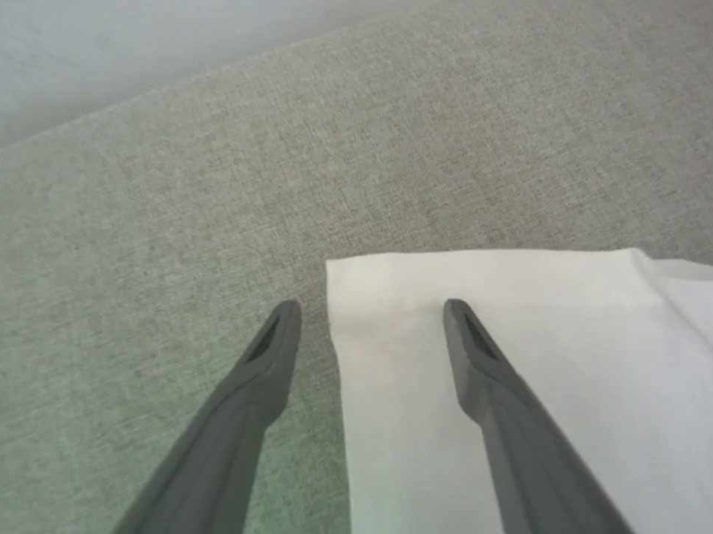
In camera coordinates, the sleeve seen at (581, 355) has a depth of 0.11 meters.
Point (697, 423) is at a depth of 0.10 meters.
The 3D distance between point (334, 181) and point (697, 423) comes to 0.13 meters.
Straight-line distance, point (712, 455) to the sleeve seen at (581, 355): 0.04 meters.
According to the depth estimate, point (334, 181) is 0.13 meters from the camera.
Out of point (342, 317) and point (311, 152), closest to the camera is point (342, 317).
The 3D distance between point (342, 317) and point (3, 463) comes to 0.11 meters.
